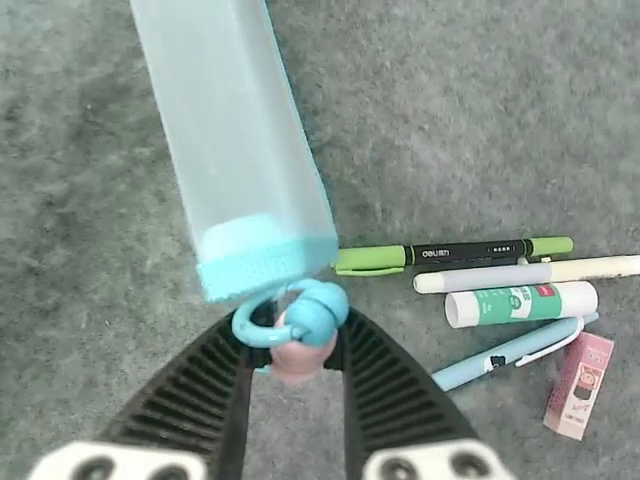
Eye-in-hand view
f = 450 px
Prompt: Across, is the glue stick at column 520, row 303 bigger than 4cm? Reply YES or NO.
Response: NO

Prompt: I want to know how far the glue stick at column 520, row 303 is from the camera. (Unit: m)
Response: 0.254m from the camera.

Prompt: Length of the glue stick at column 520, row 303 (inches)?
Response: Roughly 3.4in at its longest.

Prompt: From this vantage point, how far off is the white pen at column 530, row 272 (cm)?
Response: Close to 26.0cm.

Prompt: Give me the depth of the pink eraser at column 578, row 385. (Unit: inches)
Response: Its depth is about 10.2in.

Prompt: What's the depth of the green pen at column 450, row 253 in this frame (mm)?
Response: I'd estimate 255mm.

